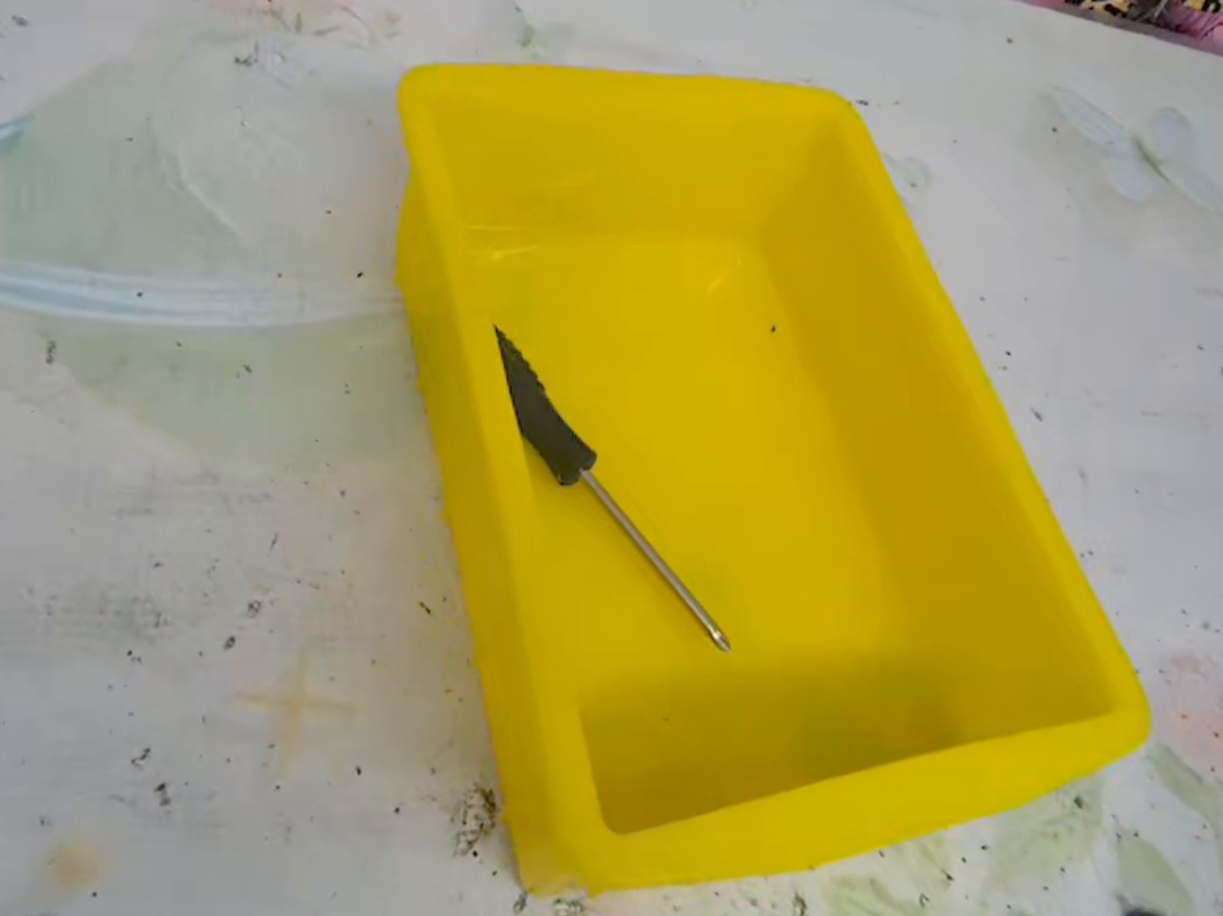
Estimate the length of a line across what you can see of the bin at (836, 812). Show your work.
Physical size ≈ 25.1 cm
Opposite edges: (690, 77), (844, 858)
Size in the image = √((844 − 690)² + (858 − 77)²) = 796 px
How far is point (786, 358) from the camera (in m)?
0.42
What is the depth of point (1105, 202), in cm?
56.7
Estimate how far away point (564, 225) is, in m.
0.41
